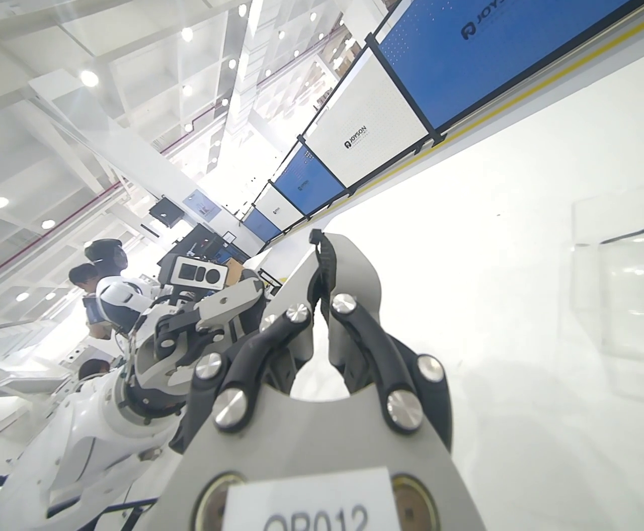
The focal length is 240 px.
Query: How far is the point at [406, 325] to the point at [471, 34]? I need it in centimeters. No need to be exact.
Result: It comes to 226 cm.
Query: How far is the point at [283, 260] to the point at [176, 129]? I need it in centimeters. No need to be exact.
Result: It comes to 506 cm.
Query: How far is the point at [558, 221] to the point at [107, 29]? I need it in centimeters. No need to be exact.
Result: It comes to 618 cm.
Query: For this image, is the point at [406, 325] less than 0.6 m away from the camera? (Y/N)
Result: Y
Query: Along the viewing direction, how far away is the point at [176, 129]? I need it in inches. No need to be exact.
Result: 224 in or so.
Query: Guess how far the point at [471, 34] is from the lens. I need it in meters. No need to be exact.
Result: The depth is 1.57 m.
